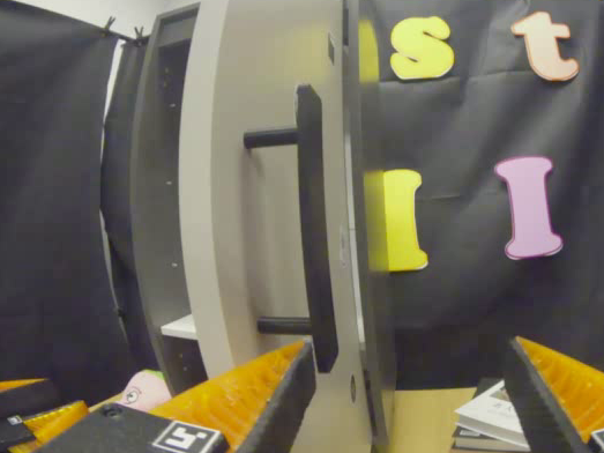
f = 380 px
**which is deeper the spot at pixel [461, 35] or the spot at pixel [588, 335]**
the spot at pixel [461, 35]

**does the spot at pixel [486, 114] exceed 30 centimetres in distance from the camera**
yep

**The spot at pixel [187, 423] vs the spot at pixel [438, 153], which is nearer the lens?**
the spot at pixel [187, 423]

